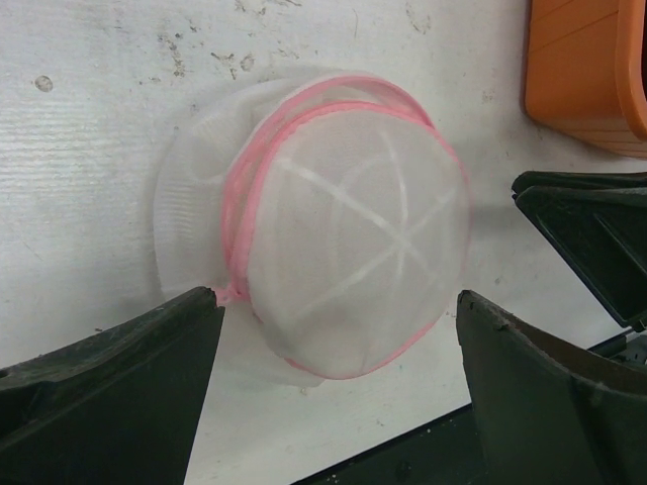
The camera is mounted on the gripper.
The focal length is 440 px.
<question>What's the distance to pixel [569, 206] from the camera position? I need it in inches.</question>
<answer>8.2in.</answer>
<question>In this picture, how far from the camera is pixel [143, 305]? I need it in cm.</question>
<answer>23.0cm.</answer>
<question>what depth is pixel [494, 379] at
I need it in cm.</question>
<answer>10.5cm.</answer>
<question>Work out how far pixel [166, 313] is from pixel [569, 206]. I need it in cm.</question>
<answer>18.9cm.</answer>
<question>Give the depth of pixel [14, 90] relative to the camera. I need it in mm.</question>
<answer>200mm.</answer>
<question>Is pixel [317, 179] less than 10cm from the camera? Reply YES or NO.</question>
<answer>NO.</answer>
